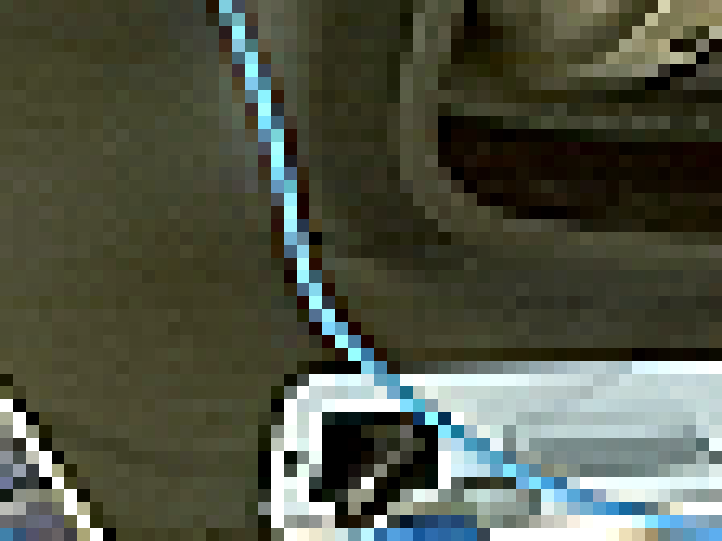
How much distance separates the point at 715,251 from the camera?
0.33 metres

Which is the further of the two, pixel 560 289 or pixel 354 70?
pixel 560 289

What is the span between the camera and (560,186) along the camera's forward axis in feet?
1.08

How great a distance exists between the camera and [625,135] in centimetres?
36.8

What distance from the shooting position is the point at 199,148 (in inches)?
11.16

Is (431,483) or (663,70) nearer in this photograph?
(663,70)

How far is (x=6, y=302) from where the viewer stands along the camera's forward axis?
27.9 centimetres

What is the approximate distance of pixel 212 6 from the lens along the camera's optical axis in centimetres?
27.2

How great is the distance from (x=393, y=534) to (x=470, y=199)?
0.332 ft

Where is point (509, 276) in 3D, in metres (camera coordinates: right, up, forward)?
(0.043, -0.002, 0.332)

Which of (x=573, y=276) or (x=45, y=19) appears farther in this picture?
(x=573, y=276)

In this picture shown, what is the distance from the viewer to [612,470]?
348mm

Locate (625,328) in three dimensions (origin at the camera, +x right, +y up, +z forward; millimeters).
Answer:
(84, -18, 360)

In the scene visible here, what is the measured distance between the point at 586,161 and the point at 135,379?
0.15 m

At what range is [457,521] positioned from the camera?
1.122ft

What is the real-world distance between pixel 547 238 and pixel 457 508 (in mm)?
91

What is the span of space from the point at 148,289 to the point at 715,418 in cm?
20.3
